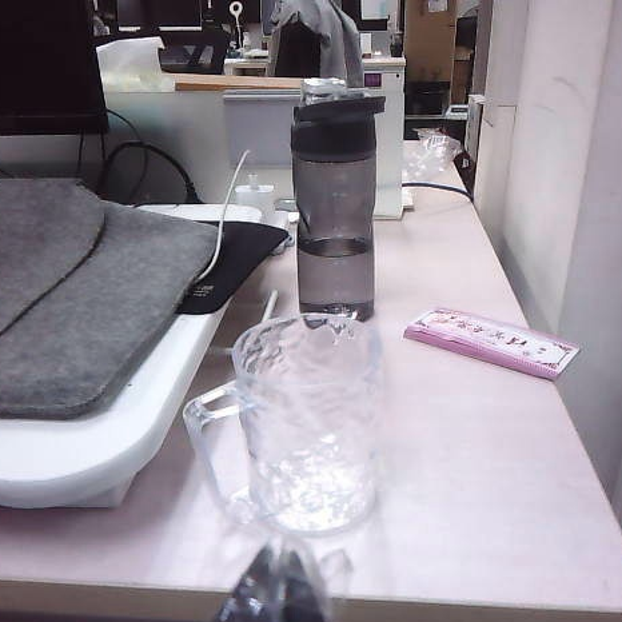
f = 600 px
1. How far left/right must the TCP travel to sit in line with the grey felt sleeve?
Left: 211 mm
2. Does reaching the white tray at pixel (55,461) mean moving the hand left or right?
Left
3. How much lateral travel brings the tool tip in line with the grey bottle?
Right: 8 mm
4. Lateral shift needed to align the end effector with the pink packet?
Right: 136 mm
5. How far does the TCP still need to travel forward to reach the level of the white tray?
About 160 mm
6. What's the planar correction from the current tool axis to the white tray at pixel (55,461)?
Left: 127 mm; down: 123 mm
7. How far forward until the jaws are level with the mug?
About 171 mm
